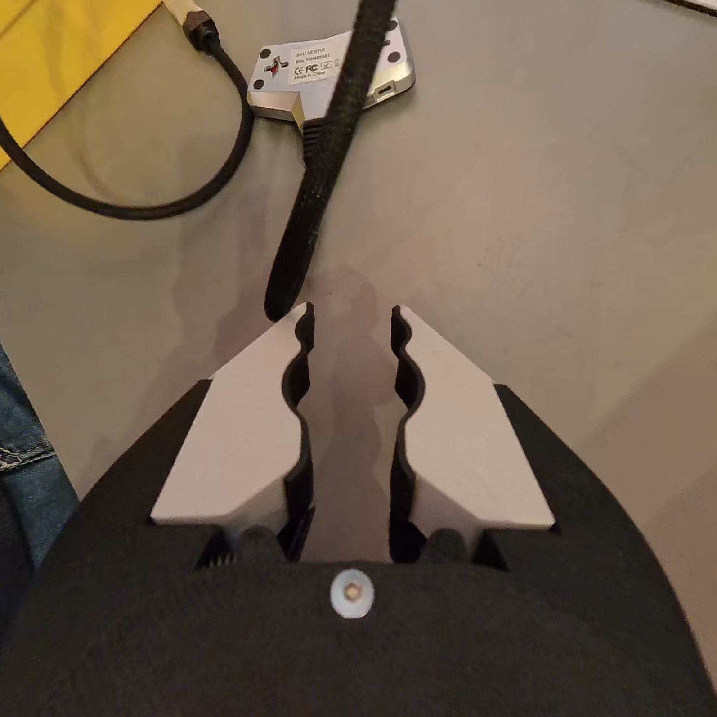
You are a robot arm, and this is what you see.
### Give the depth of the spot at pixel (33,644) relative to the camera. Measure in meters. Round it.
It's roughly 0.05 m from the lens.

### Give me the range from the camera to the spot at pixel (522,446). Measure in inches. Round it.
I'd say 3 in.

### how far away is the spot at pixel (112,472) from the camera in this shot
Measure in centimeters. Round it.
Around 7 cm.

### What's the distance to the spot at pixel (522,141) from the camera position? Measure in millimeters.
Roughly 185 mm.

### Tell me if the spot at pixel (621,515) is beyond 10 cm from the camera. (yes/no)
no

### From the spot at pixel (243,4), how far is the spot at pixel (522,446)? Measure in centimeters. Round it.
The distance is about 35 cm.

